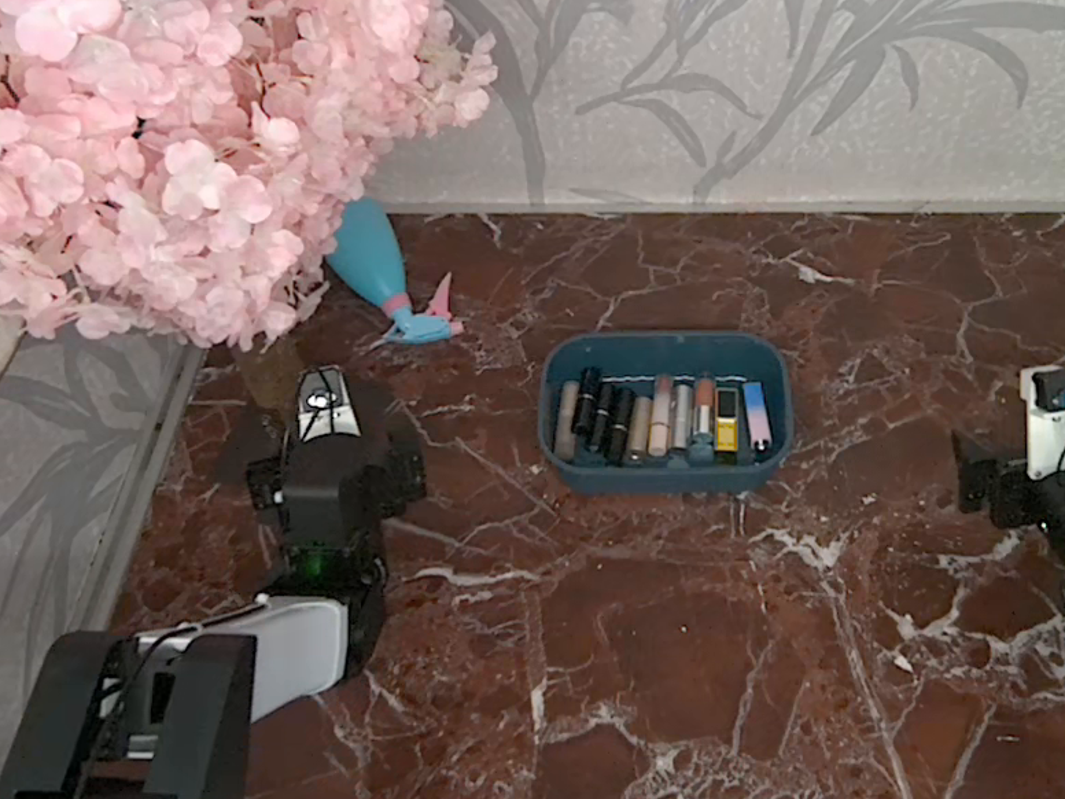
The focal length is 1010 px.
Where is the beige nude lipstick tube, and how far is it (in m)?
(564, 445), 1.006 m
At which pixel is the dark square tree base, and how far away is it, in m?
(262, 456), 0.854 m
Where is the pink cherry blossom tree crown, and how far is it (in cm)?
(184, 120), 64.8 cm
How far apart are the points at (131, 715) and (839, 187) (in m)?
0.966
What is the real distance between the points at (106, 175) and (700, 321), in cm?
66.2
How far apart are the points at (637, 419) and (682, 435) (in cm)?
5.0
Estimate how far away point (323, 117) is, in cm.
63.7
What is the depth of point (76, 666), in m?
0.474
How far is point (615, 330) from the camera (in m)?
1.114
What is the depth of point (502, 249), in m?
1.199
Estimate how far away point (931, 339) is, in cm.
111.7
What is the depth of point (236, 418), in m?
1.053
